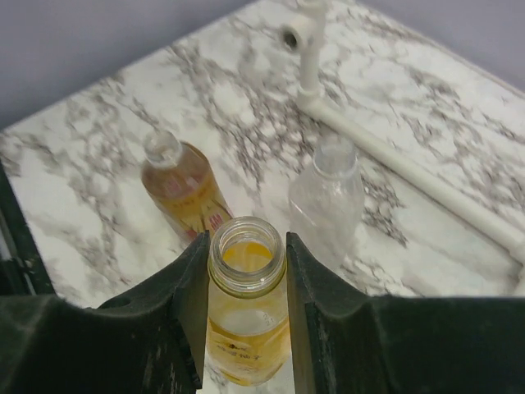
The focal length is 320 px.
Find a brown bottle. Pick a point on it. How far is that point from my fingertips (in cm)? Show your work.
Where the fingertips would meet: at (252, 241), depth ≈ 14.9 cm
Brown bottle: at (184, 189), depth ≈ 28.5 cm
Forward = object depth - fingertip depth = 28.5 - 14.9 = 13.6 cm
Right of the fingertips ≈ -6.5 cm
Down from the fingertips ≈ -2.9 cm
Straight-line distance = √(forward² + right² + down²) = √(13.6² + (-6.5)² + (-2.9)²) = 15.3 cm
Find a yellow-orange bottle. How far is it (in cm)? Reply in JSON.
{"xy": [247, 329], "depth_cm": 13.7}
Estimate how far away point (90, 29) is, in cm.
54.2
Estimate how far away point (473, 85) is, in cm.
51.5
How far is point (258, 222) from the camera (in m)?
0.13
